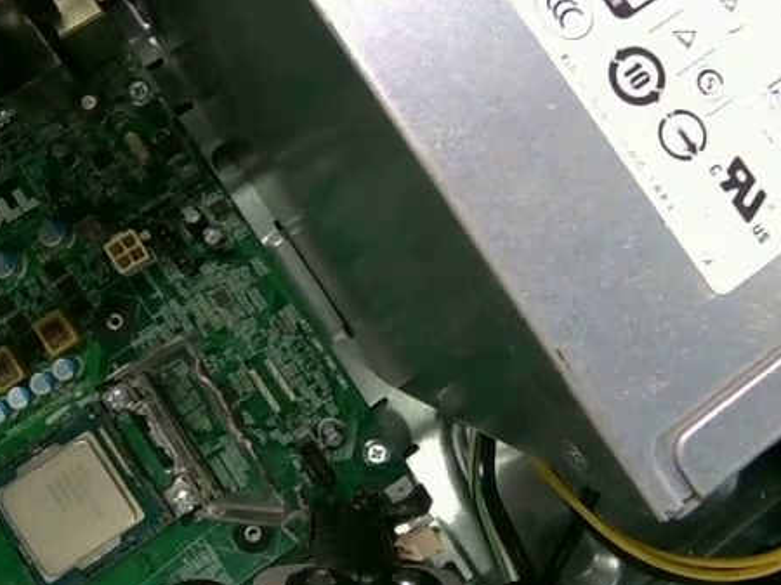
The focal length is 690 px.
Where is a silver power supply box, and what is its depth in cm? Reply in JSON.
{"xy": [535, 165], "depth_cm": 7.4}
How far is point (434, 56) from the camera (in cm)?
7.5
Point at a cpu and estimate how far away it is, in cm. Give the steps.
Location: (70, 504)
Opposite edges: (40, 455), (103, 558)
Size in pixels = sqrt((103 - 40)^2 + (558 - 455)^2) = 121 px
Physical size ≈ 3.5 cm
Distance = focal length * physical size / size in pixels = 690 * 3.5 / 121 = 20.0 cm
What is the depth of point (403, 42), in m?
0.074
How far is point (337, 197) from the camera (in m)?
0.122
